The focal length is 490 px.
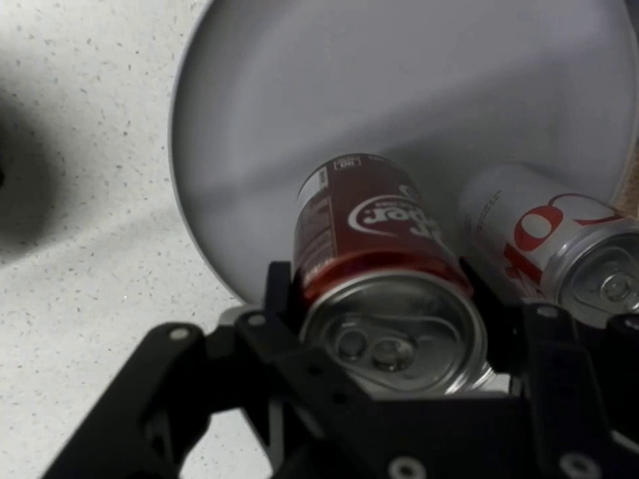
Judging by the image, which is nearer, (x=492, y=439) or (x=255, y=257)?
(x=492, y=439)

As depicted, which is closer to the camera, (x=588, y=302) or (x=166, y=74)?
(x=588, y=302)

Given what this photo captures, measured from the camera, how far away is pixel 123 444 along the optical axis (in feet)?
0.263

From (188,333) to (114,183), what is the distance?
0.197 metres

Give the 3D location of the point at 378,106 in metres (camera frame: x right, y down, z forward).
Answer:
(0.033, -0.076, 0.280)

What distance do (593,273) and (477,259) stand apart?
82 mm

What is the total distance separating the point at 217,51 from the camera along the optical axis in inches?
9.95

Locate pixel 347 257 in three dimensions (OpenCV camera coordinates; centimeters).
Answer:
(0.8, 0.5, 14.1)

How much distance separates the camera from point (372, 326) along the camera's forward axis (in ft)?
0.465

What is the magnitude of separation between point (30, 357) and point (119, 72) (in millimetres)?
203

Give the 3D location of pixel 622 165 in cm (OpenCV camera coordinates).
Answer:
(17.7, -4.3, 29.8)

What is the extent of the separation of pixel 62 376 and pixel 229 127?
0.212 m

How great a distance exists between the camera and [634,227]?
0.211m

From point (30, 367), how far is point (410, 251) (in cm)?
30.2

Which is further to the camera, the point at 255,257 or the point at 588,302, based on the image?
the point at 255,257

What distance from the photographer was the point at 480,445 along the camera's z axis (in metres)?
0.084

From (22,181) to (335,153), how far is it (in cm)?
18.4

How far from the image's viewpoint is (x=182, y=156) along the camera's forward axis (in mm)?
266

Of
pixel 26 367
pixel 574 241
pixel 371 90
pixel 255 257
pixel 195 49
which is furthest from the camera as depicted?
pixel 26 367

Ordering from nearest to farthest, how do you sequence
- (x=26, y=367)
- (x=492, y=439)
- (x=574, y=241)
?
(x=492, y=439)
(x=574, y=241)
(x=26, y=367)

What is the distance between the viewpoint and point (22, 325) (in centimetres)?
31.0

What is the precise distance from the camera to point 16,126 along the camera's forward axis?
26.1cm

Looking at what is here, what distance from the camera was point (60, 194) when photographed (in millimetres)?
279
